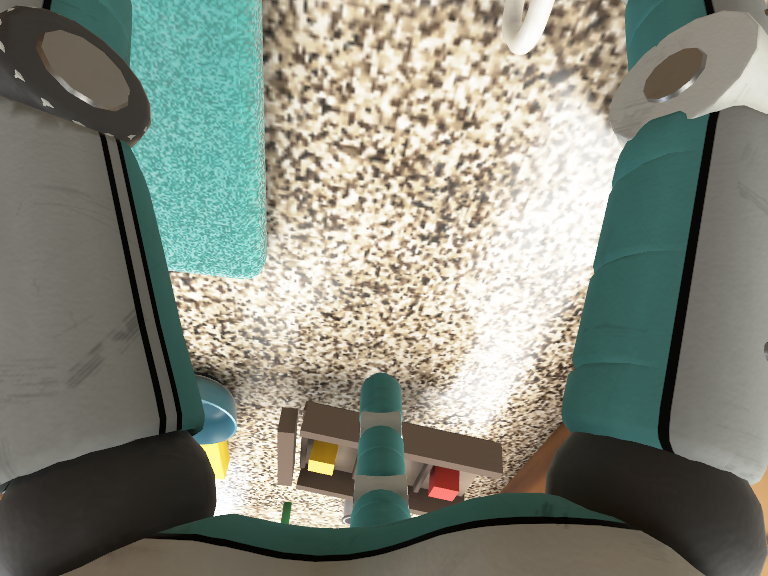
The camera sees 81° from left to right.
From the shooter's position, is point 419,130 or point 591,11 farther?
point 419,130

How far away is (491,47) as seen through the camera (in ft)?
0.982

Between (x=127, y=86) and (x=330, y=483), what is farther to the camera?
(x=330, y=483)

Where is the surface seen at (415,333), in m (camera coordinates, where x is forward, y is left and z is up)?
(0.508, -0.035, -0.051)

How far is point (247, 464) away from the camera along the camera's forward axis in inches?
29.57

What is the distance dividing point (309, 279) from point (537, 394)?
0.345 m

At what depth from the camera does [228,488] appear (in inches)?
32.39

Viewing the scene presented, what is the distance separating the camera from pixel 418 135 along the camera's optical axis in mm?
343

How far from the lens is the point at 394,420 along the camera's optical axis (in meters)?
0.180

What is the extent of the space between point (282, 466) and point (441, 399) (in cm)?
21.8

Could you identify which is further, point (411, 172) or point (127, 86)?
point (411, 172)

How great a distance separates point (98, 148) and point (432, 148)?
1.051 feet

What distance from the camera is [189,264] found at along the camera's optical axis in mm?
377

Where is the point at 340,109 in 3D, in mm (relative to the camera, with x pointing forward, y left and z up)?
(329, 32, 130)

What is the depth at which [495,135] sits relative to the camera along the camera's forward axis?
1.124 feet

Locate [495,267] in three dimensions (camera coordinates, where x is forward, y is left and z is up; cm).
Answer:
(43.7, -10.8, 2.0)

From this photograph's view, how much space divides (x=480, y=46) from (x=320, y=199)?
6.60 inches

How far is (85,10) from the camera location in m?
0.061

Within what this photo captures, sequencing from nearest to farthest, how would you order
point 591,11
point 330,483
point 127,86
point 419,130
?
1. point 127,86
2. point 591,11
3. point 419,130
4. point 330,483

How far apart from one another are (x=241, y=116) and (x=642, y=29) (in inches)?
10.55

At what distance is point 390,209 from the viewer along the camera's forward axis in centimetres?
39.1

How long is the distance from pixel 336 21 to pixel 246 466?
2.266 ft

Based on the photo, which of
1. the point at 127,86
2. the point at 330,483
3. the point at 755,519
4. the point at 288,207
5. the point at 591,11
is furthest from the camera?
the point at 330,483
